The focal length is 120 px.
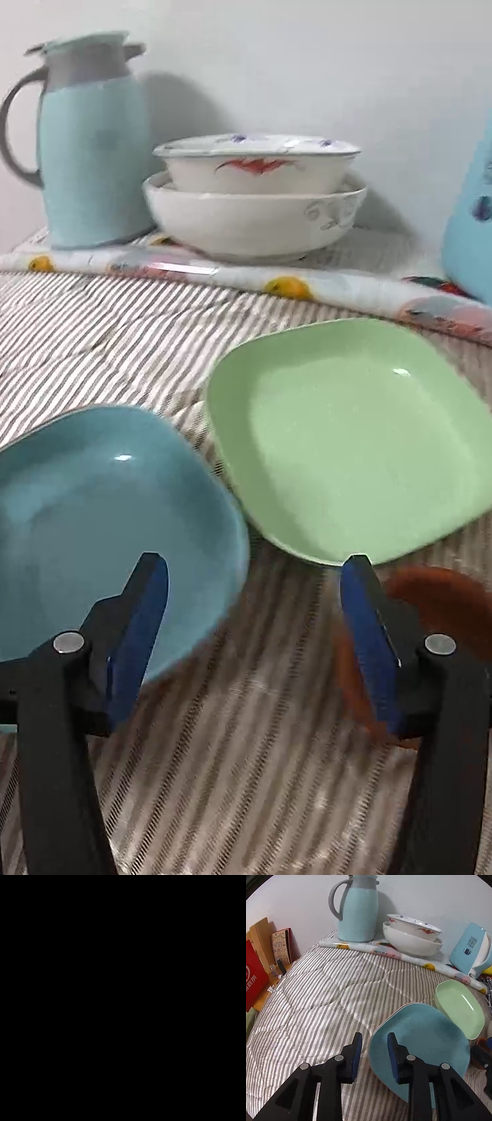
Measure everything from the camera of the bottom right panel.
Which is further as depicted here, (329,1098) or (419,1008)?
(419,1008)

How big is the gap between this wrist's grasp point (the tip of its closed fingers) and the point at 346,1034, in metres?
0.059

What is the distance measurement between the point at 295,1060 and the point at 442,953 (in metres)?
0.572

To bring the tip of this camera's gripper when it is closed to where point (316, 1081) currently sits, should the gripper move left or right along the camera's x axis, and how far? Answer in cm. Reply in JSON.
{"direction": "left", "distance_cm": 4.6}

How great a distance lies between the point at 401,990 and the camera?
0.765 feet

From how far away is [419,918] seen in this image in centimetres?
33.6

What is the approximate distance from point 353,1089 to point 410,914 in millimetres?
520

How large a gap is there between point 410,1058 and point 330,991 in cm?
18.9

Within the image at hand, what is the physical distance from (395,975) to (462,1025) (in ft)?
0.632

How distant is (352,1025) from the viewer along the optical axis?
0.586 ft

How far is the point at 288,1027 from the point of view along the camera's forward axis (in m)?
0.163

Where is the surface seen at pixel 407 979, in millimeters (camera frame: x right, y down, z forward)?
(89, -44, 256)

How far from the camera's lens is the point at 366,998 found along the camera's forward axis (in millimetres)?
213

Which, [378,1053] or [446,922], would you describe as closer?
[378,1053]

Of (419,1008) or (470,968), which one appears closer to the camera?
(419,1008)

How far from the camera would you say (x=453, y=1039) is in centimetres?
14.3

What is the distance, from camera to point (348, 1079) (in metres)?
0.062

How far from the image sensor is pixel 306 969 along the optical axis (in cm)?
25.3

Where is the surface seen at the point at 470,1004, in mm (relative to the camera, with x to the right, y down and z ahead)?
(259, 12, 212)

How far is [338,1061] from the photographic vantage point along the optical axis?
72 millimetres

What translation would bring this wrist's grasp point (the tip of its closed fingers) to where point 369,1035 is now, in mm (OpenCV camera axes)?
(-6, 12, 44)

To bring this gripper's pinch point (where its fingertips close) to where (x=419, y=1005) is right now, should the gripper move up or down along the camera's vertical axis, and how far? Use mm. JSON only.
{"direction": "up", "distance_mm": 32}

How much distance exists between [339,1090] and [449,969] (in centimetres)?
36.0

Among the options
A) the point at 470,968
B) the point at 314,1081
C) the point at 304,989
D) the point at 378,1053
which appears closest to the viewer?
the point at 314,1081

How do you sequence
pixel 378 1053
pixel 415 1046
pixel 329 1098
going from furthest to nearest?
pixel 415 1046 → pixel 378 1053 → pixel 329 1098

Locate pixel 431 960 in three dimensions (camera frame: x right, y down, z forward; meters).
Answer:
(0.201, -0.128, 0.329)

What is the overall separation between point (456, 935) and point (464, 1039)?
0.438 metres
